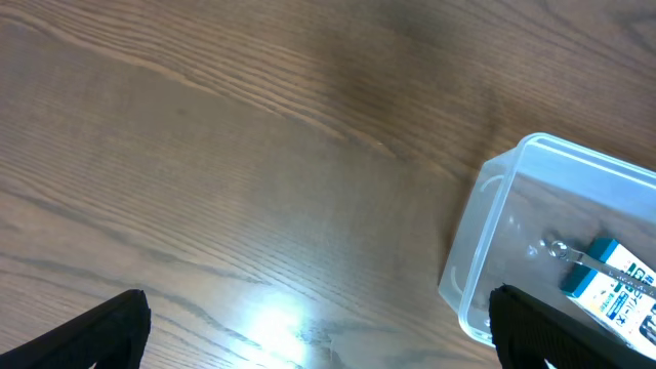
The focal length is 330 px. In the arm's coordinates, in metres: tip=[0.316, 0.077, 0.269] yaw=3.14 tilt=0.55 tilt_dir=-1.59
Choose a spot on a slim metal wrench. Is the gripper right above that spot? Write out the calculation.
Slim metal wrench: at (561, 251)
Spot straight below the gripper: (325, 239)
Error right in the image: about 0.266 m
Error up in the image: about -0.012 m
Image right, in the arm's axes = (cos(yaw), sin(yaw)) = (cos(3.14), sin(3.14)) = (-1.000, 0.002)
Image up, in the arm's axes = (-sin(yaw), cos(yaw)) = (-0.002, -1.000)
Move = error right * image right + error up * image up = 0.266 * (-1.000, 0.002) + (-0.012) * (-0.002, -1.000) = (-0.266, 0.013) m
Goal = tip + move = (0.316, 0.077) + (-0.266, 0.013) = (0.050, 0.090) m
Length of the move = sqrt((-0.266)^2 + 0.013^2) = 0.266 m
Lined up (within 0.02 m)? 0.266 >= 0.02, so no
